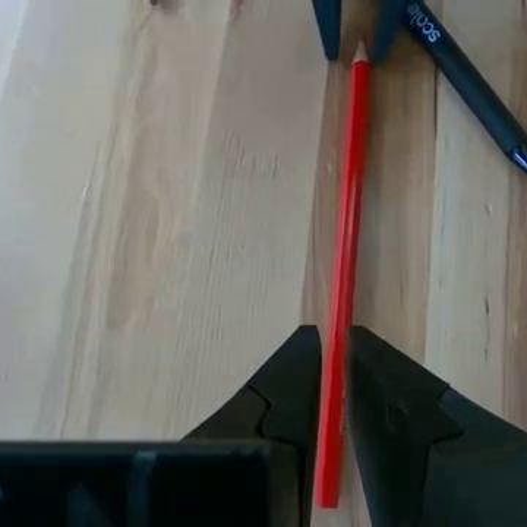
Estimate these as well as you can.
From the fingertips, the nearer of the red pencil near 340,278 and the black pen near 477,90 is the red pencil.
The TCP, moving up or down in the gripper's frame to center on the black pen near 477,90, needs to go 2.3 inches up.
